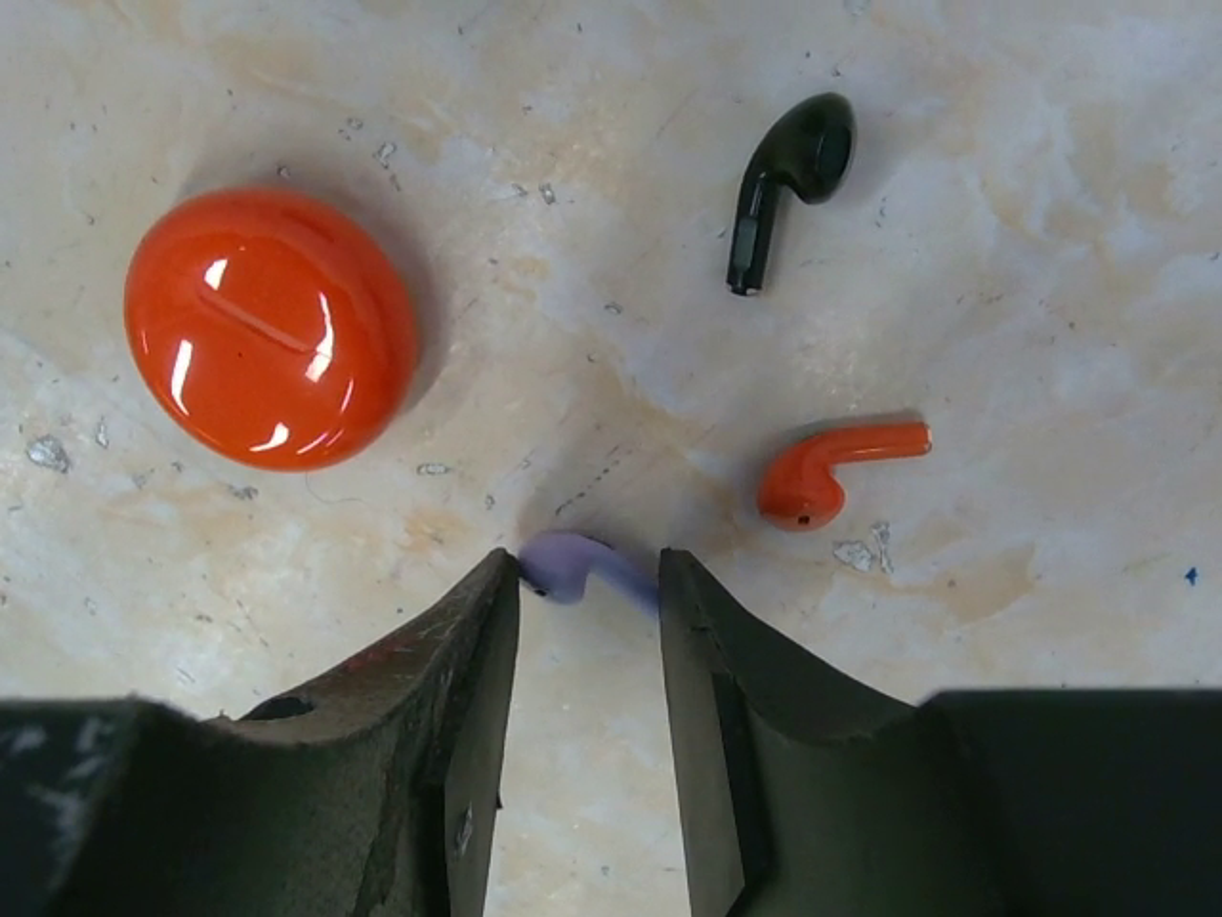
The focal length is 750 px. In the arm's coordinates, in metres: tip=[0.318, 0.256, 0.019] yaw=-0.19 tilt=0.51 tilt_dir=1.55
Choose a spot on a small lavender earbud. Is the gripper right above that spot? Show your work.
Small lavender earbud: pixel (558, 562)
Where the gripper would land: (593, 558)
Offset right in the image ≈ -0.008 m
Offset up in the image ≈ -0.001 m
Image right, in the arm's axes = (cos(yaw), sin(yaw)) = (cos(-0.19), sin(-0.19)) = (0.982, -0.189)
Image up, in the arm's axes = (-sin(yaw), cos(yaw)) = (0.189, 0.982)
Move = offset right × image right + offset up × image up = -0.008 × (0.982, -0.189) + (-0.001) × (0.189, 0.982) = (-0.008, 0.001) m
New position = tip + move = (0.318, 0.256) + (-0.008, 0.001) = (0.310, 0.257) m
Length of the move = √((-0.008)² + 0.001²) = 0.008 m
Lined up (within 0.02 m)? 0.008 < 0.02, so yes
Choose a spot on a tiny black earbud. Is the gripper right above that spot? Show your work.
Tiny black earbud: pixel (804, 153)
Where the gripper would land: (593, 558)
Offset right in the image ≈ 0.032 m
Offset up in the image ≈ 0.076 m
Image right, in the arm's axes = (cos(yaw), sin(yaw)) = (cos(-0.19), sin(-0.19)) = (0.982, -0.189)
Image up, in the arm's axes = (-sin(yaw), cos(yaw)) = (0.189, 0.982)
Move = offset right × image right + offset up × image up = 0.032 × (0.982, -0.189) + 0.076 × (0.189, 0.982) = (0.046, 0.069) m
New position = tip + move = (0.318, 0.256) + (0.046, 0.069) = (0.364, 0.325) m
Length of the move = √(0.046² + 0.069²) = 0.083 m
Lined up (within 0.02 m)? 0.083 ≥ 0.02, so no
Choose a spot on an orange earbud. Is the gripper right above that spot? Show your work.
Orange earbud: pixel (799, 497)
Where the gripper would land: (593, 558)
Offset right in the image ≈ 0.037 m
Offset up in the image ≈ 0.020 m
Image right, in the arm's axes = (cos(yaw), sin(yaw)) = (cos(-0.19), sin(-0.19)) = (0.982, -0.189)
Image up, in the arm's axes = (-sin(yaw), cos(yaw)) = (0.189, 0.982)
Move = offset right × image right + offset up × image up = 0.037 × (0.982, -0.189) + 0.020 × (0.189, 0.982) = (0.040, 0.013) m
New position = tip + move = (0.318, 0.256) + (0.040, 0.013) = (0.358, 0.269) m
Length of the move = √(0.040² + 0.013²) = 0.042 m
Lined up (within 0.02 m)? 0.042 ≥ 0.02, so no
